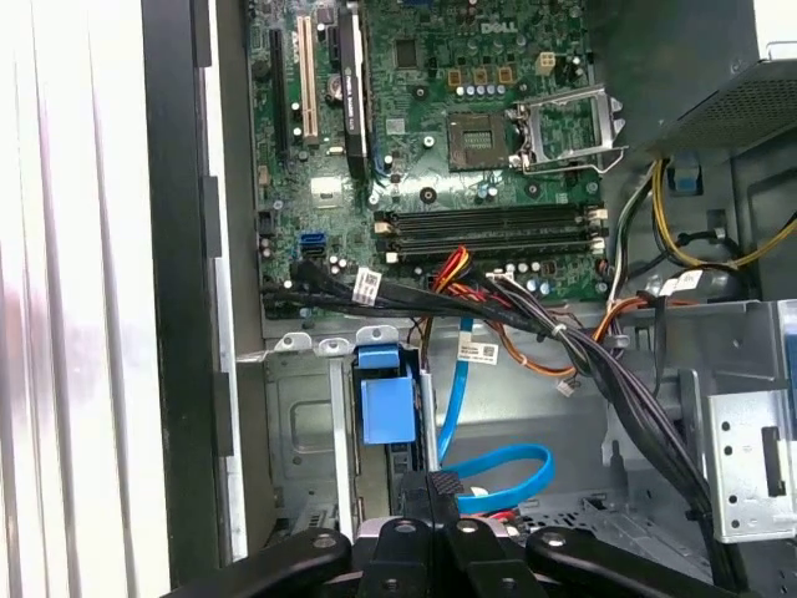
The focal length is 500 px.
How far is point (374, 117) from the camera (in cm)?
35.0
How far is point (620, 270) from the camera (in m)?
0.347
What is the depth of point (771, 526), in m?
0.202
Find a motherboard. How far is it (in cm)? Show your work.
Pixel: (427, 127)
Endpoints: (255, 150), (609, 150)
Apparent span = 609 − 255 = 354 px
True span ≈ 24.3 cm
Distance = focal length × true span / apparent span = 500 × 24.3 / 354 = 34.3 cm
